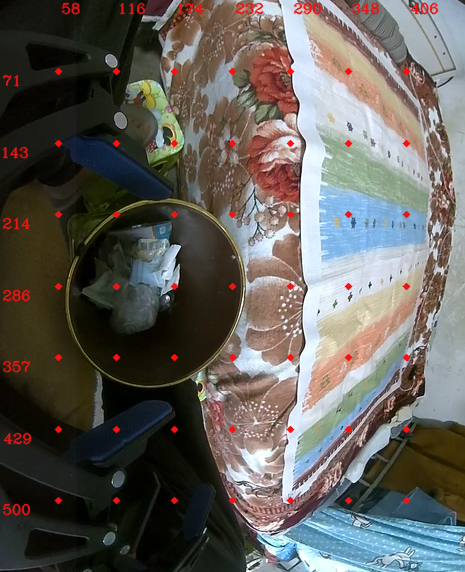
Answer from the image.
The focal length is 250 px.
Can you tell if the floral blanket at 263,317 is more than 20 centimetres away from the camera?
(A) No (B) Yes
(B)
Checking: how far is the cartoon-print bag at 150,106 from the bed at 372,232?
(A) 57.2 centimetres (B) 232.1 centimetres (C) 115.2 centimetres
(A)
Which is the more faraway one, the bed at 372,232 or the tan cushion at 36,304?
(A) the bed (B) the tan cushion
(A)
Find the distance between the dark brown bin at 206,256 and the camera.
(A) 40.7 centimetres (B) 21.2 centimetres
(A)
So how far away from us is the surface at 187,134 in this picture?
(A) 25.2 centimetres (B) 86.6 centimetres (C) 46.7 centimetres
(C)
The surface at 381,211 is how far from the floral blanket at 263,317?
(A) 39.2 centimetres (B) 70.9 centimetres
(A)
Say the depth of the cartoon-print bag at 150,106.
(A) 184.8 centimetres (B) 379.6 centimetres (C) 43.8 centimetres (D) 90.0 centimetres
(C)
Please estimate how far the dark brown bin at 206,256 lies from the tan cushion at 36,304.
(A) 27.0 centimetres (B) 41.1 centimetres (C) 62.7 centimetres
(A)
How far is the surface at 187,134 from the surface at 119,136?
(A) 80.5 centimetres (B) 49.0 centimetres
(B)
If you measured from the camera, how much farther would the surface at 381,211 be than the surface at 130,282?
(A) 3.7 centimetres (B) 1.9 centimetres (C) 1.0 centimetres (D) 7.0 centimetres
(D)
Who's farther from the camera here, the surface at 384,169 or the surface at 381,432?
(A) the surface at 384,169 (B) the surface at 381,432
(B)
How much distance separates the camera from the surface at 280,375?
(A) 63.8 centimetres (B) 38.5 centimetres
(B)
